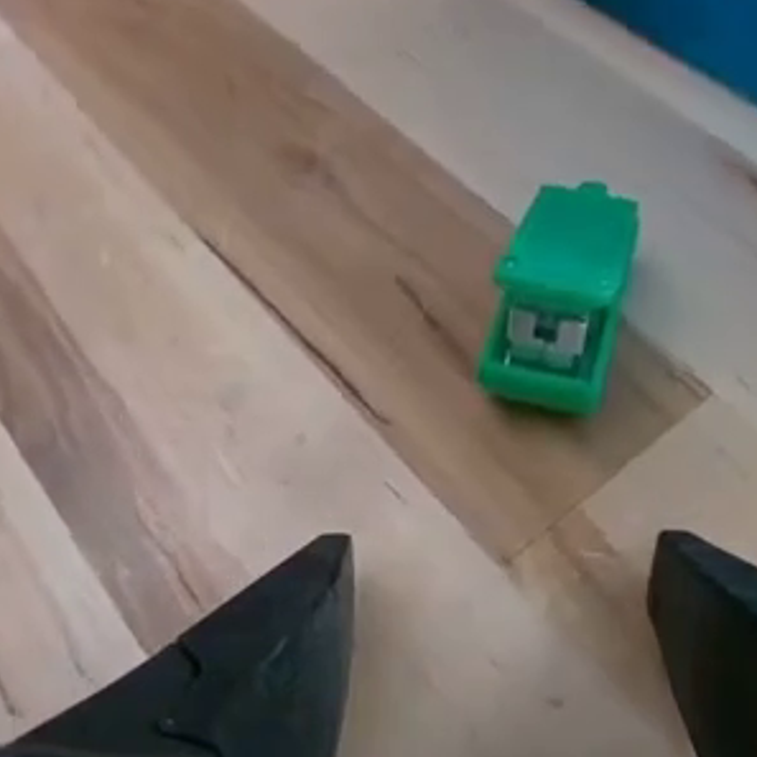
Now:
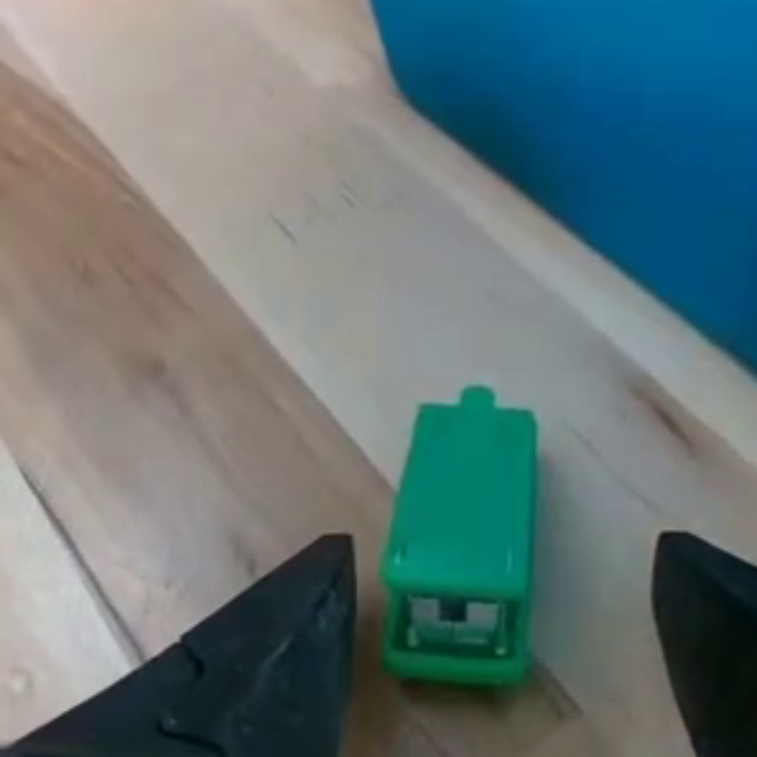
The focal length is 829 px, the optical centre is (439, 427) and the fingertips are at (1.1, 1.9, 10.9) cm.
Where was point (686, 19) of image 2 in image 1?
out of view
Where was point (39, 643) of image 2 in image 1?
[241, 364]
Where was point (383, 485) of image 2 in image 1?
[509, 226]
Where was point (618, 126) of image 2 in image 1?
out of view
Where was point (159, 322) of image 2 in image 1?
[304, 124]
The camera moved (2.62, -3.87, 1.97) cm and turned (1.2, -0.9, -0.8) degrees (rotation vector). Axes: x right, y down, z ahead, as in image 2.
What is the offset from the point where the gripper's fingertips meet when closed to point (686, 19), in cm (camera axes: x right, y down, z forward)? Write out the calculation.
In image 1: out of view, so can't triangulate
Estimated depth ≈ 9.6 cm
Right of the camera = (x − centre x) × depth ÷ focal length = (686 − 439) × 9.6 ÷ 829 = 2.9 cm
Down from the camera = (y − centre y) × depth ÷ focal length = (19 − 427) × 9.6 ÷ 829 = -4.7 cm
From the fingertips = (right, down, depth) − fingertips = (2.9, -4.7, 9.6) − (1.1, 1.9, 10.9) = (1.8, -6.6, -1.3) cm
Between the fingers? no
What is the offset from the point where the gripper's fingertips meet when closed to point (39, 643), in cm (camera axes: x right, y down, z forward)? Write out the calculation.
In image 1: (241, 364)
Lens distortion: small
Corrected for the turn = (241, 364) rotated by (-1.2, 0.9, 0.8) degrees = (256, 379)
Shift in y = 379 − 643 = -264 px
Pixels from centre = 379 − 427 = -48 px
Depth = (focal length × move down − pixels from centre × move ahead) ÷ shift = (829 × (-3.87) − (-48) × 1.97) ÷ (-264) = (-3208.23 − (-94.56)) ÷ (-264) = -3113.67 ÷ (-264) = 11.8 cm
Right of the camera = (x − centre x) × depth ÷ focal length = (39 − 439) × 11.8 ÷ 829 = -5.7 cm
Down from the camera = (y − centre y) × depth ÷ focal length = (643 − 427) × 11.8 ÷ 829 = 3.1 cm
From the fingertips = (right, down, depth) − fingertips = (-5.7, 3.1, 11.8) − (1.1, 1.9, 10.9) = (-6.8, 1.2, 0.9) cm
Between the fingers? no
